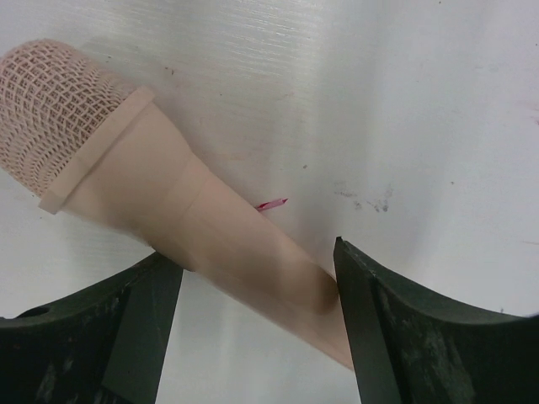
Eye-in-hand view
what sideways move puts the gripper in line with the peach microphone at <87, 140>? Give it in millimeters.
43 mm to the left
